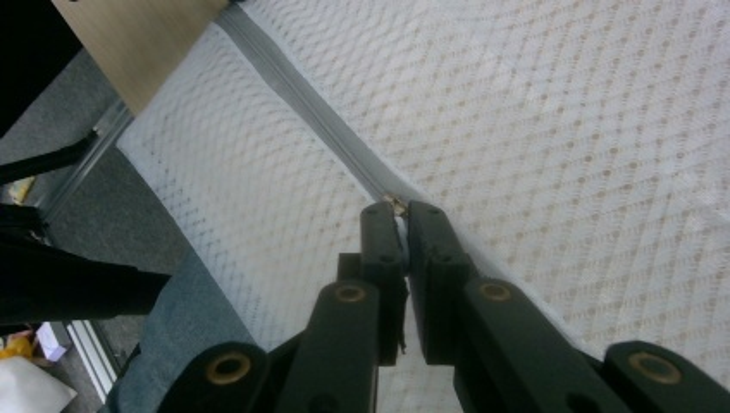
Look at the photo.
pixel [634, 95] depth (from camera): 5.2 inches
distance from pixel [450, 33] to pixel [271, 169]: 3.9 inches
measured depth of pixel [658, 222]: 4.9 inches
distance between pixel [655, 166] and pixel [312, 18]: 6.1 inches
